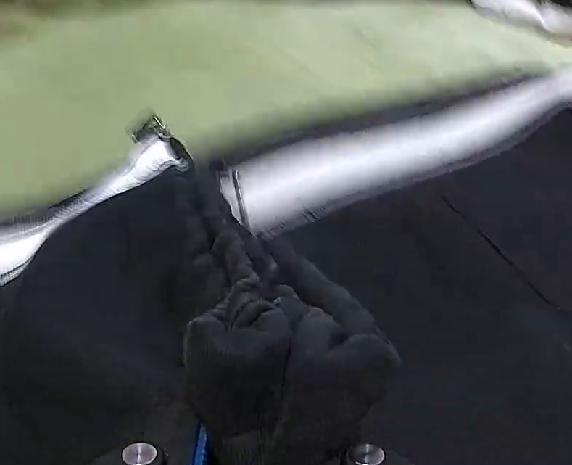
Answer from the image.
[request] How far is the surface at column 193, row 112 away from the pants seen at column 510, row 302?
a. 8.9 cm b. 15.4 cm c. 46.4 cm d. 26.8 cm
[reply] d.
[request] Compute the norm of the vector from the surface at column 126, row 265 to the surface at column 47, row 371.
a. 3.3 cm b. 5.6 cm c. 9.6 cm d. 16.3 cm
[reply] b.
[request] Is the pants seen at column 510, row 302 more in the foreground than the surface at column 16, row 375?
a. No b. Yes
[reply] a.
[request] i need the depth for the surface at column 331, row 175
a. 26.2 cm b. 14.3 cm c. 48.0 cm
[reply] a.
[request] Between the surface at column 126, row 265 and the surface at column 193, row 112, which is further from where the shot was taken?
a. the surface at column 126, row 265 b. the surface at column 193, row 112
[reply] b.
[request] Camera distance of the surface at column 538, row 238?
a. 49.2 cm b. 103.7 cm c. 23.3 cm
[reply] c.
[request] Say the depth of the surface at column 47, row 371.
a. 7.2 cm b. 15.3 cm
[reply] b.
